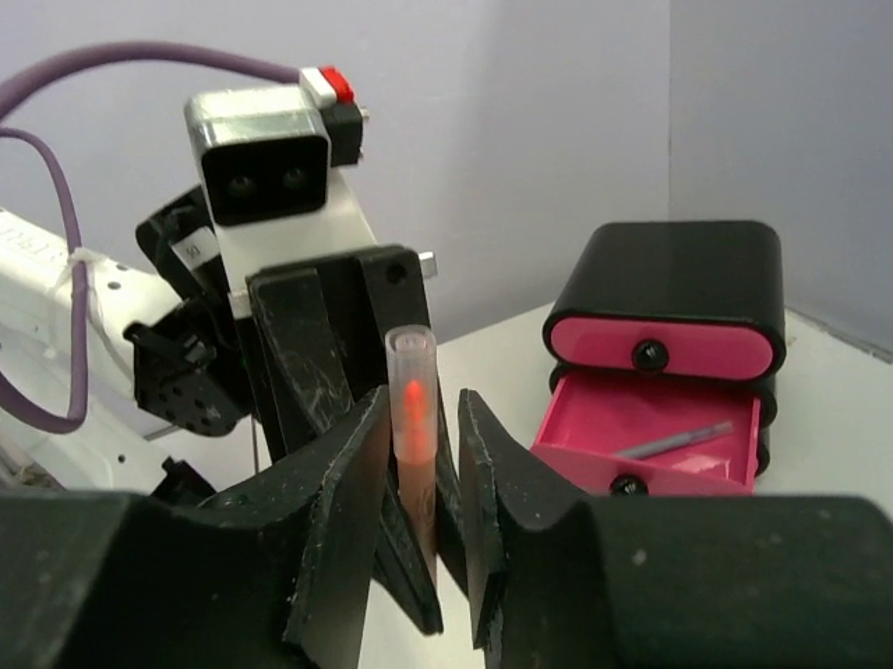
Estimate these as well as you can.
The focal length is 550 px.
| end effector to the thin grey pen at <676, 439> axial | 15.2 centimetres |
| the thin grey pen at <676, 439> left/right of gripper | right |
